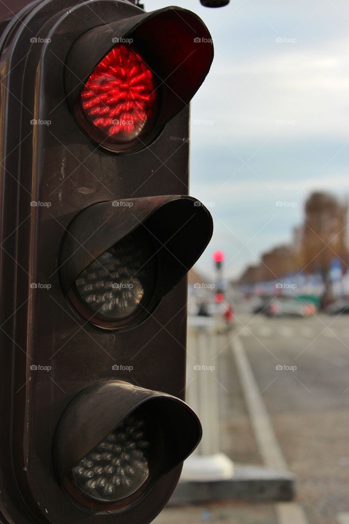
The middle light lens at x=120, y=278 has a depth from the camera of one hundred eighty-six centimetres.
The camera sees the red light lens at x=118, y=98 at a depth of one hundred ninety-four centimetres.
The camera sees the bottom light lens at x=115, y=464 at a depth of one hundred eighty centimetres.
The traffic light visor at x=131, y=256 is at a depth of one hundred eighty-eight centimetres.
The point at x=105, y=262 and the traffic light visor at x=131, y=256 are six centimetres apart.
